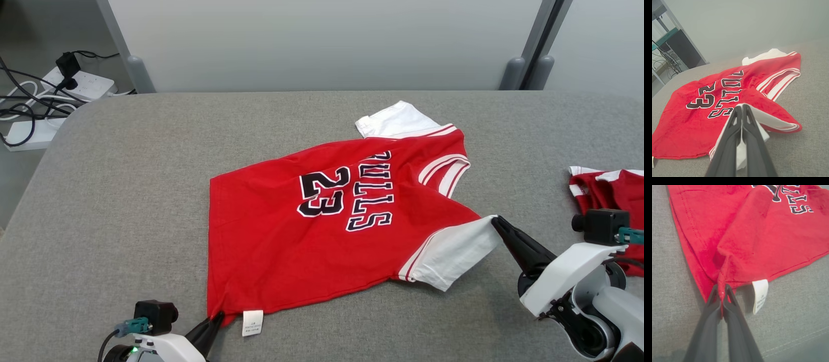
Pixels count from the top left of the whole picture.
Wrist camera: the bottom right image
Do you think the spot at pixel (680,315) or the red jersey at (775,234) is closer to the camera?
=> Closer: the spot at pixel (680,315)
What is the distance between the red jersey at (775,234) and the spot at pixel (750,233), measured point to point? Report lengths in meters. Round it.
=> Straight line: 0.05 m.
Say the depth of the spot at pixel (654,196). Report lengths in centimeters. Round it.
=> Roughly 13 cm from the viewpoint.
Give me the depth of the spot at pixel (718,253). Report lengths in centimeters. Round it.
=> 13 cm or so.
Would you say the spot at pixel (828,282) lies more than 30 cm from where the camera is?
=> no
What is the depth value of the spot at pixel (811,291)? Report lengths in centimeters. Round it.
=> Depth: 18 cm.
